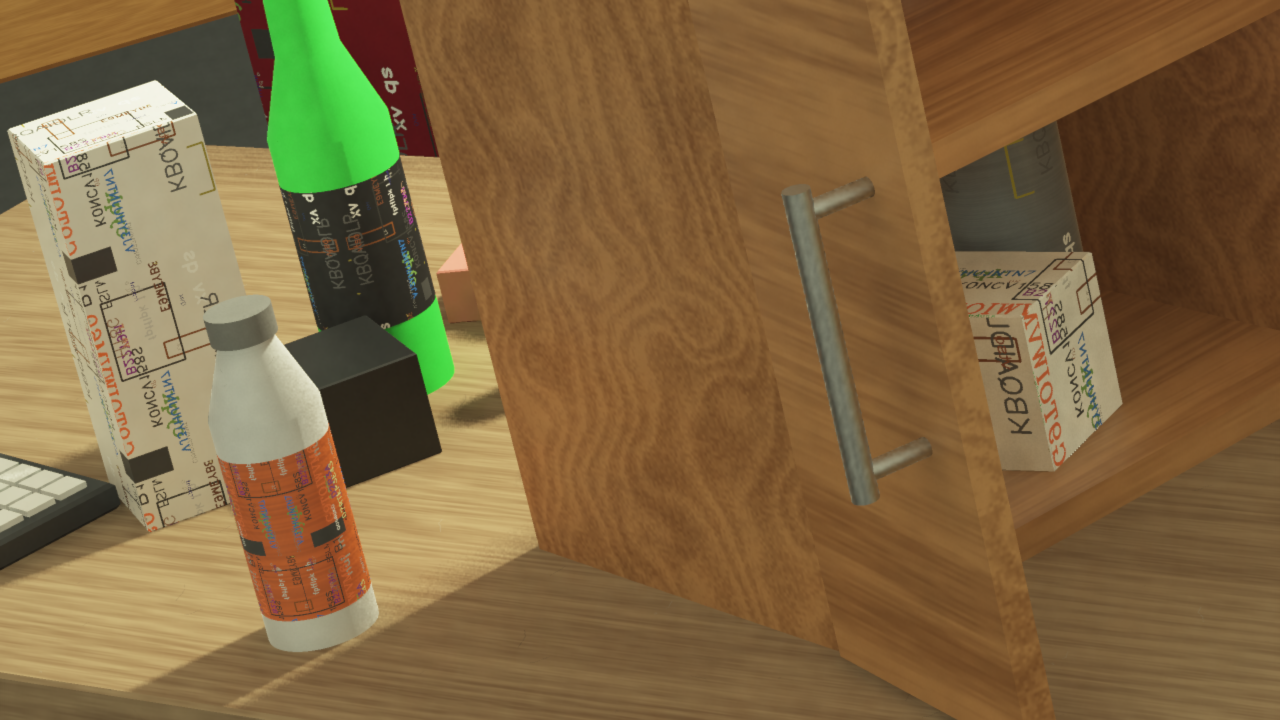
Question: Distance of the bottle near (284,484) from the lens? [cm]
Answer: ~210 centimeters

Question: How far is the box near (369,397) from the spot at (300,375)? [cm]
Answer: ~18 centimeters

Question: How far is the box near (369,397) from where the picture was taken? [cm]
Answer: ~229 centimeters

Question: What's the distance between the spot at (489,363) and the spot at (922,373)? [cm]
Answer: ~59 centimeters

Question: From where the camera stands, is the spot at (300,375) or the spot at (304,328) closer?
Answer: the spot at (300,375)

